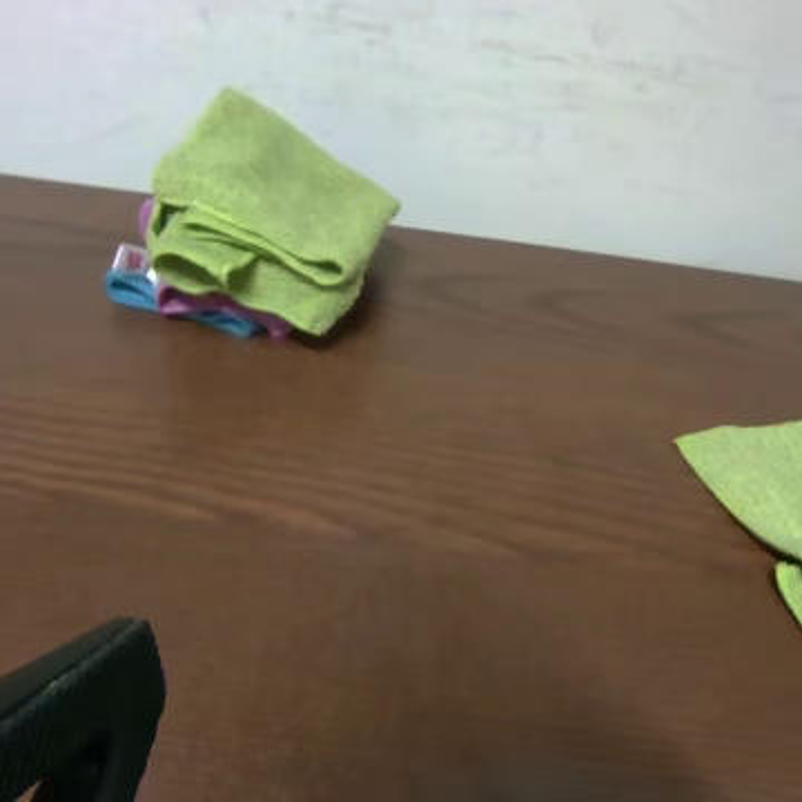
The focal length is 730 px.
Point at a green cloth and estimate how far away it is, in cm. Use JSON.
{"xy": [270, 219], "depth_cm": 40.7}
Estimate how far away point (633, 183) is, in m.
0.60
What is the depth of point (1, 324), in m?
0.42
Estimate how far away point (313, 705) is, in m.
0.26
